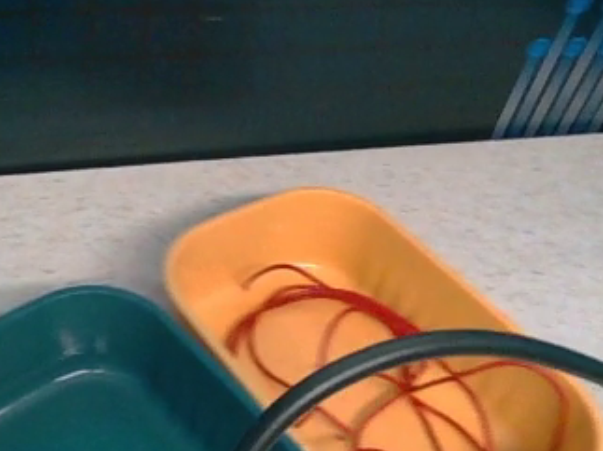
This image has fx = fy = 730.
If you measured straight from the orange tray at [215, 261] to the point at [391, 314] with a ruler, what would you get? I need it in centimeters. A rough figure will do.
12
whether the point at [407, 40] is farther from the viewer than the orange tray at [215, 261]
Yes.
How far off is the point at [47, 40] from whoever took this picture? I need it in centimeters. A rough figure will do.
49
